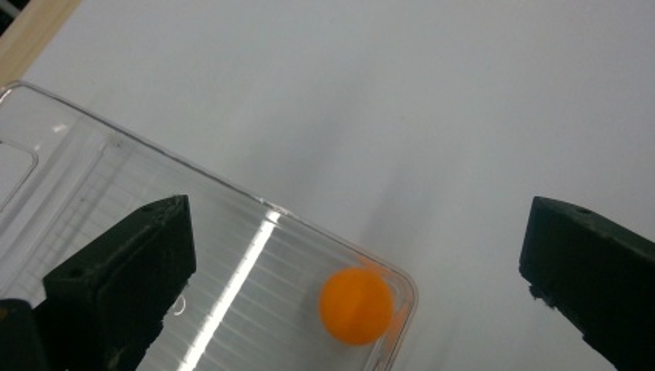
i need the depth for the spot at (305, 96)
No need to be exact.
About 262mm
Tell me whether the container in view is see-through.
Yes, the container is made of clear plastic.
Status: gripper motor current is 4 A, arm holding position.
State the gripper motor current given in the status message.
4 A
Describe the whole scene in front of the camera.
A clear plastic tray rests on a plain pale surface, with a round orange object inside it near one corner. Two dark gripper fingers reach in from the left and right edges of the view. A strip of light wood shows in the top left corner.
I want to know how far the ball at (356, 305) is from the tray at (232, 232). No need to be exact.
About 108mm
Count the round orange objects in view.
One
